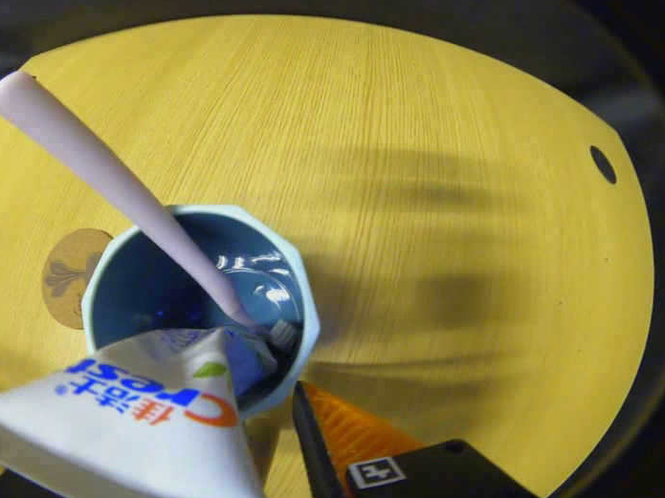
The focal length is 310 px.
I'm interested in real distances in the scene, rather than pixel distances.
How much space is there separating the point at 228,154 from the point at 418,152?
0.462 ft

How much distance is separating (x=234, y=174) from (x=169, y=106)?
0.103 meters

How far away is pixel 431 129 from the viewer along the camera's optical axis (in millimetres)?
228

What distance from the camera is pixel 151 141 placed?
0.649ft

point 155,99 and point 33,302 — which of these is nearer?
point 33,302

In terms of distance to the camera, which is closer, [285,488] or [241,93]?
[285,488]

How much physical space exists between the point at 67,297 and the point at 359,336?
0.205 metres

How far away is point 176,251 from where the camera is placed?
3.08 inches

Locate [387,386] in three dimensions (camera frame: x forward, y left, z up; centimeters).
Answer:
(17.3, -4.0, -9.4)

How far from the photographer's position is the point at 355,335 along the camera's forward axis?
178 millimetres

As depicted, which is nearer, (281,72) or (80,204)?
(80,204)

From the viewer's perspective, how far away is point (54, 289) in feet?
0.512

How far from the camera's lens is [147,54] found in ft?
0.752

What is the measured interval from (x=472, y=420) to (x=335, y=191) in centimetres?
20.8

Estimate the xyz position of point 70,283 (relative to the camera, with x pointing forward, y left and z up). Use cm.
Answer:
(16.0, 18.4, -2.8)

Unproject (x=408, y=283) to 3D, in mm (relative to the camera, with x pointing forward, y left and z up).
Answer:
(190, -49, -24)

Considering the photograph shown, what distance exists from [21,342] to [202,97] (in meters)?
0.286

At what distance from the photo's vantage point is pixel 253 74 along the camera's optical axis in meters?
0.226

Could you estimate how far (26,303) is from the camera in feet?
0.489

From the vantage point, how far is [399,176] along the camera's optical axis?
20.9 centimetres

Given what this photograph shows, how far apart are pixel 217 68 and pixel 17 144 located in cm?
24.8
